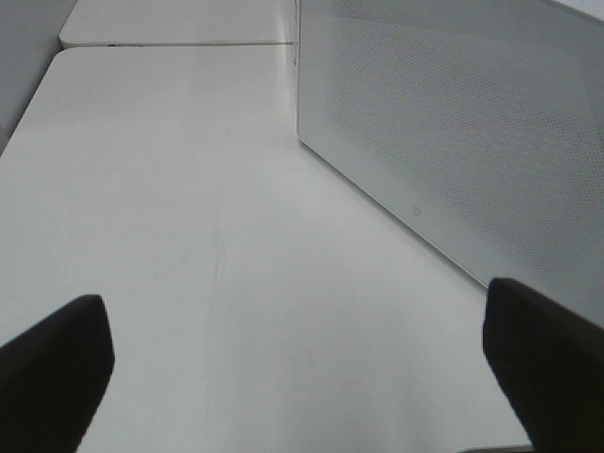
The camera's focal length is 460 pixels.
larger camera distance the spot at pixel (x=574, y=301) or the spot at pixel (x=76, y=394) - The spot at pixel (x=574, y=301).
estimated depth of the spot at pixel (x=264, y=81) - 642 millimetres.
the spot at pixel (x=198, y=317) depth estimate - 405 millimetres.
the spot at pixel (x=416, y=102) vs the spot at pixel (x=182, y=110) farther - The spot at pixel (x=182, y=110).
